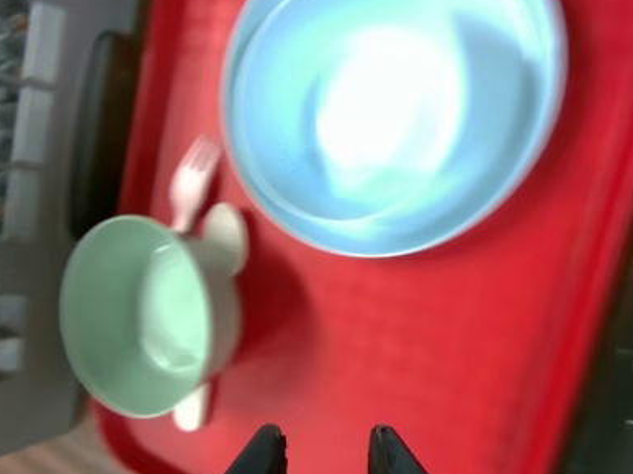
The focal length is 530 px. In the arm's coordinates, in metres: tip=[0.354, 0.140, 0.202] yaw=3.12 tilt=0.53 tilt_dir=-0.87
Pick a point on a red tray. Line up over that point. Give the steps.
Red tray: at (434, 344)
Spot straight below the gripper: (464, 306)
Error right in the picture ≈ -0.016 m
Error up in the picture ≈ -0.022 m
Picture right, in the arm's axes = (cos(yaw), sin(yaw)) = (cos(3.12), sin(3.12)) = (-1.000, 0.022)
Picture up, in the arm's axes = (-sin(yaw), cos(yaw)) = (-0.022, -1.000)
Move = error right * picture right + error up * picture up = -0.016 * (-1.000, 0.022) + (-0.022) * (-0.022, -1.000) = (0.016, 0.022) m
Goal = tip + move = (0.354, 0.140) + (0.016, 0.022) = (0.370, 0.162) m
Length of the move = sqrt(0.016^2 + 0.022^2) = 0.027 m
Already lined up (within 0.02 m)? 0.027 >= 0.02, so no
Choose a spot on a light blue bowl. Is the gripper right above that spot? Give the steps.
Light blue bowl: at (398, 58)
Spot straight below the gripper: (464, 306)
Error right in the picture ≈ -0.036 m
Error up in the picture ≈ 0.135 m
Picture right, in the arm's axes = (cos(yaw), sin(yaw)) = (cos(3.12), sin(3.12)) = (-1.000, 0.022)
Picture up, in the arm's axes = (-sin(yaw), cos(yaw)) = (-0.022, -1.000)
Move = error right * picture right + error up * picture up = -0.036 * (-1.000, 0.022) + 0.135 * (-0.022, -1.000) = (0.033, -0.136) m
Goal = tip + move = (0.354, 0.140) + (0.033, -0.136) = (0.387, 0.004) m
Length of the move = sqrt(0.033^2 + (-0.136)^2) = 0.140 m
Lined up (within 0.02 m)? 0.140 >= 0.02, so no
